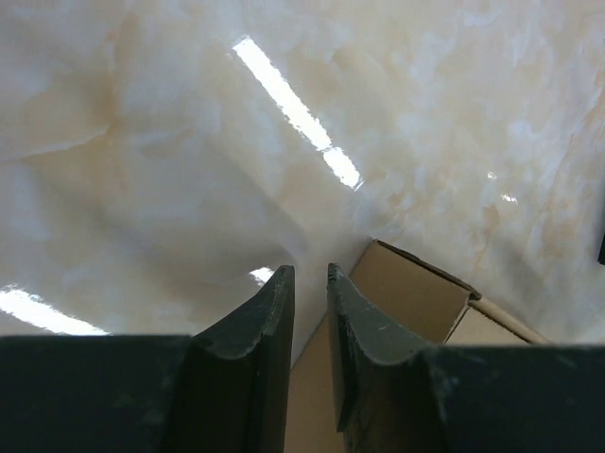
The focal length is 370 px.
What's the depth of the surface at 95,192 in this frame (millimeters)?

122mm.

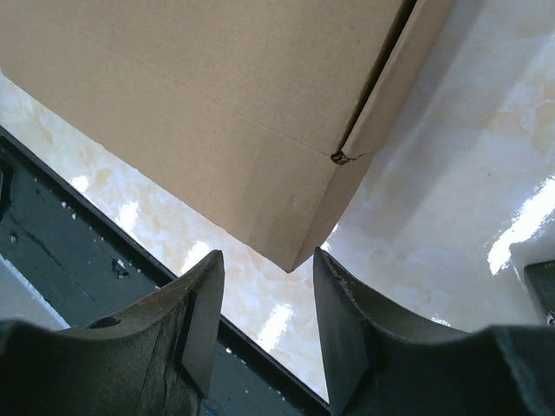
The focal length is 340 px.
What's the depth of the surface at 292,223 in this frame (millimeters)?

147mm.

